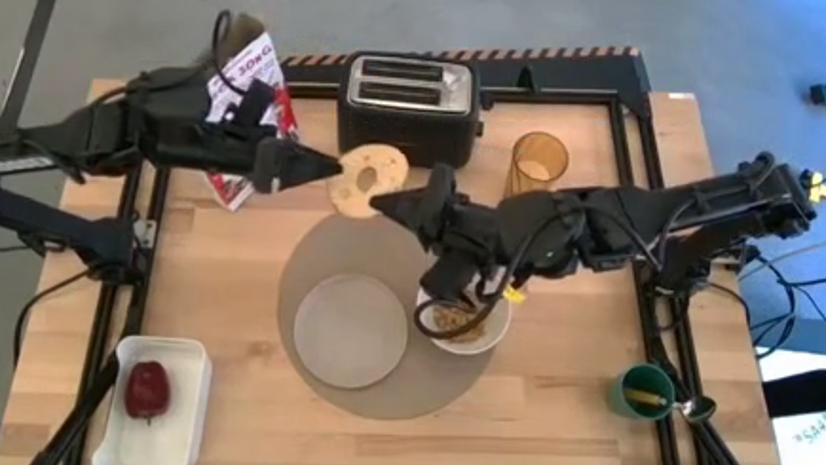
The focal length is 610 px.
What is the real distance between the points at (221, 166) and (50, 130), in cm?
18.5
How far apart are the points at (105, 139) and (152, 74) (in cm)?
9.5
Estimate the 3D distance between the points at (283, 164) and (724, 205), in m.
0.450
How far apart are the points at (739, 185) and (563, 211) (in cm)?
22.9
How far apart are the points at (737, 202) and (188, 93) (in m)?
0.556
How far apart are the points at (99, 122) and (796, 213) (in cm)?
74.4
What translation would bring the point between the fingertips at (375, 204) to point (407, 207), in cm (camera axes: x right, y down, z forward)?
3.5, 0.4, -2.6
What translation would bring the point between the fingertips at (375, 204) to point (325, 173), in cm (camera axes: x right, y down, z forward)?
-5.5, -3.4, -0.4
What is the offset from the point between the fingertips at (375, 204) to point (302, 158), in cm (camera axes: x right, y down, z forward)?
-7.8, -5.0, -1.9
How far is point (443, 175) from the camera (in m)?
0.571
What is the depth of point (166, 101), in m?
0.578
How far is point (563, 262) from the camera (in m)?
0.601
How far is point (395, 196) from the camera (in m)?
0.664
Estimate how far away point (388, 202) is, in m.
0.665
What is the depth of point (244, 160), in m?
0.662
